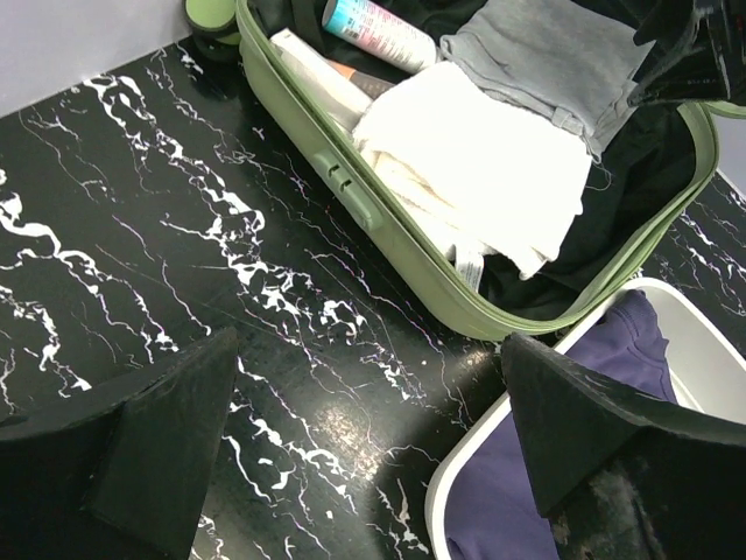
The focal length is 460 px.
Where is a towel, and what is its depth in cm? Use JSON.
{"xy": [467, 156], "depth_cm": 42.5}
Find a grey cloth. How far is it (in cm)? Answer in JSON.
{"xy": [550, 57], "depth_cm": 53.8}
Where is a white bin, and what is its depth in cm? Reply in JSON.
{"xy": [708, 368], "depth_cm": 46.5}
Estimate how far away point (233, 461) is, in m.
0.363
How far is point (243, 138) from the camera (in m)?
0.454
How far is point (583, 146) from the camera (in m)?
0.473
